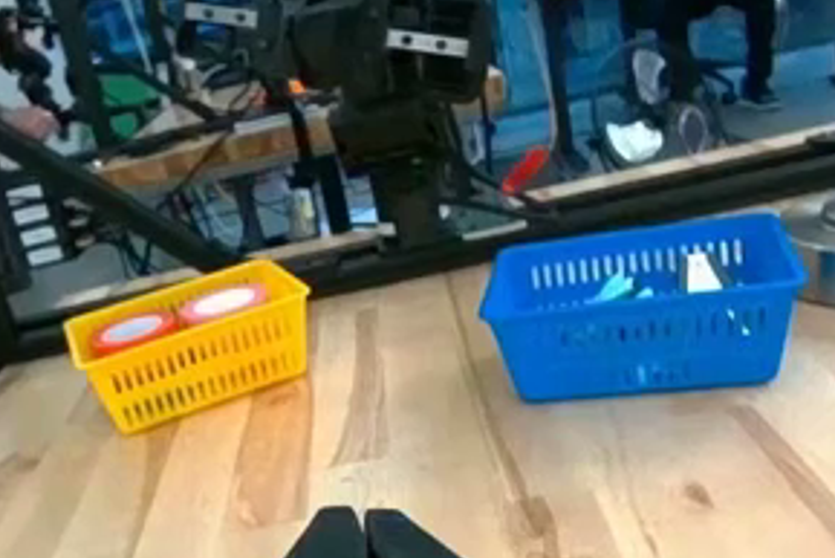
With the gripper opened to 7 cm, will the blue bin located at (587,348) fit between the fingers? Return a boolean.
false
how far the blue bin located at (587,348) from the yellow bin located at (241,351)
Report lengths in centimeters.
About 21.9 cm.
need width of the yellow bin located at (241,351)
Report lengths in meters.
It measures about 0.140 m.
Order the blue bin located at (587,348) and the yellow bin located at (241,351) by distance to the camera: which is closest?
Looks like the blue bin.
